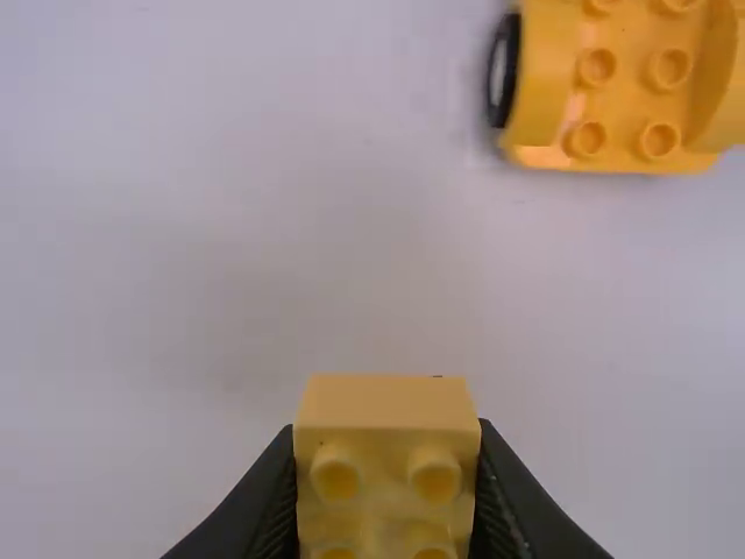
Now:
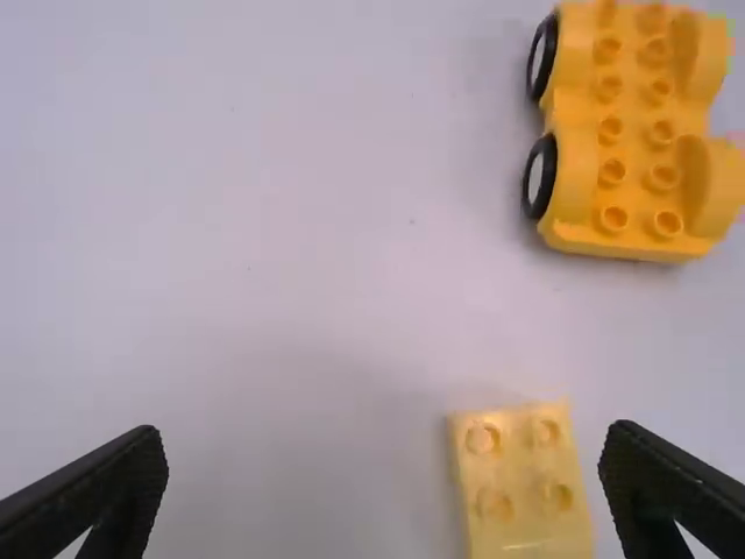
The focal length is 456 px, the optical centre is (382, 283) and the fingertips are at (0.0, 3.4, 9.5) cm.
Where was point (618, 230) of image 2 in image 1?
[592, 155]
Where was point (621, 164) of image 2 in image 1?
[610, 54]
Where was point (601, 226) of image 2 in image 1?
[571, 149]
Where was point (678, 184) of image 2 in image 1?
[686, 80]
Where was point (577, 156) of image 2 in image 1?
[543, 57]
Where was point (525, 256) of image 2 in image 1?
[485, 173]
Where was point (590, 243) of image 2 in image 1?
[558, 169]
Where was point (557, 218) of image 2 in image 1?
[517, 141]
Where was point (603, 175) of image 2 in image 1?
[584, 72]
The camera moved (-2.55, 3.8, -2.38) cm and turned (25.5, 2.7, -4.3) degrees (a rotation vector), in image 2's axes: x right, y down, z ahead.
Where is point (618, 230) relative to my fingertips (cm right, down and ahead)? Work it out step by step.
Match in image 1: (592, 155)
Lens distortion: small
Without the rotation = (592, 155) rotated by (-25.5, -2.7, 4.3) degrees = (564, 377)
Shift in y = 377 - 230 = 147 px
Pixels from centre = 377 - 283 = 94 px
Depth = (focal length × move down - pixels from centre × move ahead) / shift = (456 × 3.8 - 94 × (-2.38)) / 147 = (1732.8 - (-223.72)) / 147 = 1956.52 / 147 = 13.3 cm
Right of the camera = (x - centre x) × depth / focal length = (618 - 382) × 13.3 / 456 = 6.9 cm
Down from the camera = (y - centre y) × depth / focal length = (230 - 283) × 13.3 / 456 = -1.5 cm
Offset = (right, down, depth) - fingertips = (6.9, -1.5, 13.3) - (0.0, 3.4, 9.5) = (6.9, -4.9, 3.8) cm
Is that point where the fingertips would close? no
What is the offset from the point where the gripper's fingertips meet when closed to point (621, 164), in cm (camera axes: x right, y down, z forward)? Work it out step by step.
Match in image 1: (610, 54)
Lens distortion: small
Without the rotation = (610, 54) rotated by (-25.5, -2.7, 4.3) degrees = (570, 290)
Shift in y = 290 - 164 = 126 px
Pixels from centre = 290 - 283 = 7 px
Depth = (focal length × move down - pixels from centre × move ahead) / shift = (456 × 3.8 - 7 × (-2.38)) / 126 = (1732.8 - (-16.66)) / 126 = 1749.46 / 126 = 13.9 cm
Right of the camera = (x - centre x) × depth / focal length = (621 - 382) × 13.9 / 456 = 7.3 cm
Down from the camera = (y - centre y) × depth / focal length = (164 - 283) × 13.9 / 456 = -3.6 cm
Offset = (right, down, depth) - fingertips = (7.3, -3.6, 13.9) - (0.0, 3.4, 9.5) = (7.3, -7.0, 4.4) cm
Is that point where the fingertips would close? no
